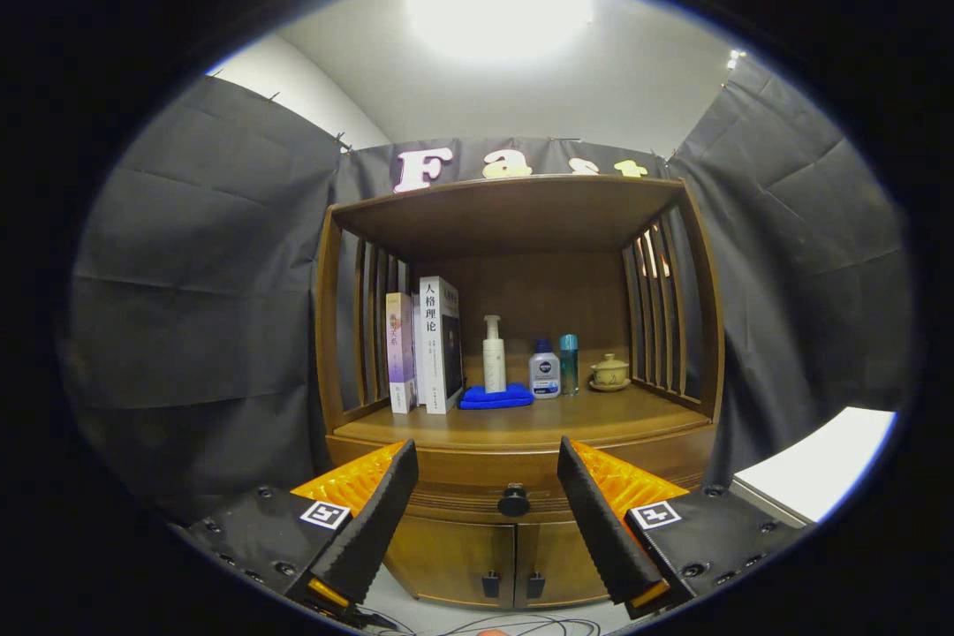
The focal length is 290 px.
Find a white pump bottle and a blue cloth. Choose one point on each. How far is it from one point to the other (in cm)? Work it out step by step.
White pump bottle: at (493, 345), depth ≈ 57.2 cm
Blue cloth: at (477, 400), depth ≈ 50.3 cm
Gap across the image ≈ 11.2 cm
Depth gap = 57.2 - 50.3 = 6.9 cm
Total distance = sqrt(gap across the image^2 + depth gap^2) = sqrt(11.2^2 + 6.9^2) = 13.2 cm
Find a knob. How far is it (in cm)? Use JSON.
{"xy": [512, 504], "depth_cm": 26.8}
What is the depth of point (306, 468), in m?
0.698
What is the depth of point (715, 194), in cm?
99.5
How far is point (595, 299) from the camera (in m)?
0.658
